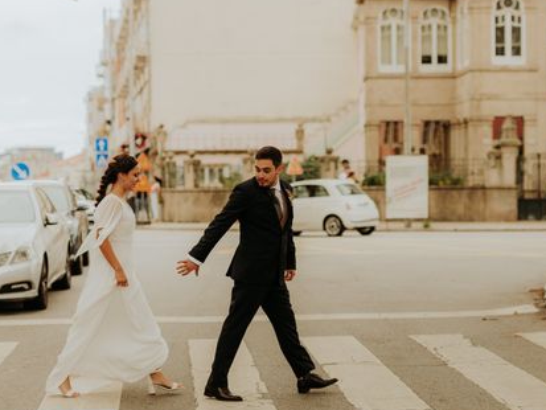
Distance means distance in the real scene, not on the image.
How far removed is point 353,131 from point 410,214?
11487 millimetres

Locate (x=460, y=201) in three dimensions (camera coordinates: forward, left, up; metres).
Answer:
(41.63, -6.18, 0.11)

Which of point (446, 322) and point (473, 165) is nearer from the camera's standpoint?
point (446, 322)

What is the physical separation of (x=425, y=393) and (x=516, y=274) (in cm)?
1090

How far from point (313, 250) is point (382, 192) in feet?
51.1

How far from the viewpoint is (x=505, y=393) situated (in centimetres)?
911

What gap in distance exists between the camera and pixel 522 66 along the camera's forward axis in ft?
148

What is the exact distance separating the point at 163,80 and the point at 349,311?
136 ft

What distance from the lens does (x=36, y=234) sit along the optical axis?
1534 cm

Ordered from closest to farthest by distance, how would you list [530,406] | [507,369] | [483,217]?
[530,406]
[507,369]
[483,217]

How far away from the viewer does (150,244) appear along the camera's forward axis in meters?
30.5

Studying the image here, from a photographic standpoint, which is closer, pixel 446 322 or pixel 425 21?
pixel 446 322

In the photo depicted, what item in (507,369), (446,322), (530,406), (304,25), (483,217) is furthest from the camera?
(304,25)

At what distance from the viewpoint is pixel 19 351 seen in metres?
11.5

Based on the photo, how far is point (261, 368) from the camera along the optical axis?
1035 cm

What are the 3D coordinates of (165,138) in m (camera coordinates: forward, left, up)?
(54.35, 4.58, 2.86)

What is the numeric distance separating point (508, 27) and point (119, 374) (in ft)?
126

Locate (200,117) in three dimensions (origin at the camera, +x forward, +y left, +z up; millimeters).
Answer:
(54606, 3126, 3778)

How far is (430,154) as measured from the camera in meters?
46.8

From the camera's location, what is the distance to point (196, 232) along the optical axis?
38432 mm

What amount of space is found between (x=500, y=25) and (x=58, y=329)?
3459 cm

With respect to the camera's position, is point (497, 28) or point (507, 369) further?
point (497, 28)

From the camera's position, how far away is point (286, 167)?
48.2 meters
